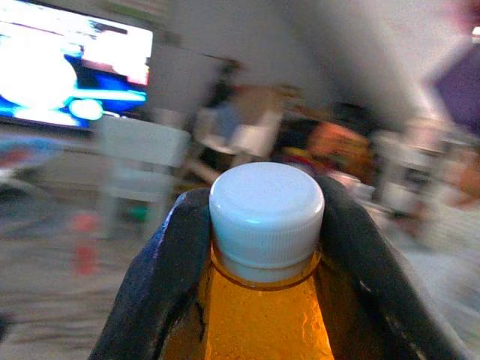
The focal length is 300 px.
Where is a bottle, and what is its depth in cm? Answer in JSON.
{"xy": [264, 314], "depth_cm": 7.4}
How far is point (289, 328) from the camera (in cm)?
7.6
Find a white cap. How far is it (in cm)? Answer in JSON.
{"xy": [267, 205], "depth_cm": 6.9}
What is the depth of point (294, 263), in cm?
7.0
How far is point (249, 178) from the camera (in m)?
0.079
